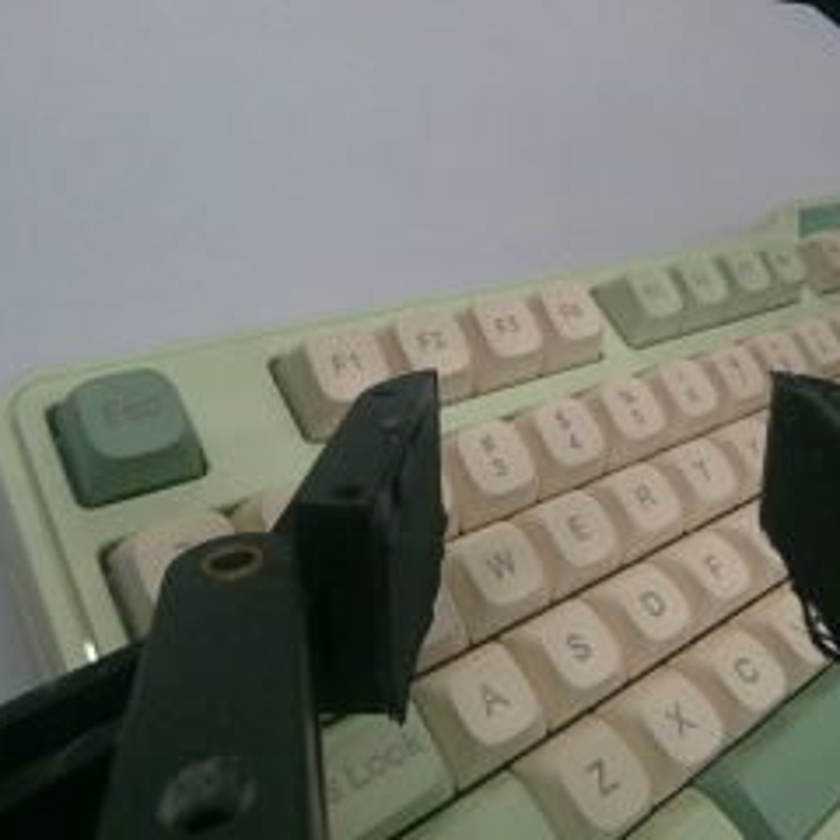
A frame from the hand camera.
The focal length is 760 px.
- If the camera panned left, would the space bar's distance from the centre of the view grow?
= yes
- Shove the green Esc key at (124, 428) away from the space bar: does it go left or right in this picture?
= left
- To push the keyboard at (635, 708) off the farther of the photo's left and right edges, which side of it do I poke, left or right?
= right
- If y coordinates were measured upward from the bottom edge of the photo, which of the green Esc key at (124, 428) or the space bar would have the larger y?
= the green Esc key
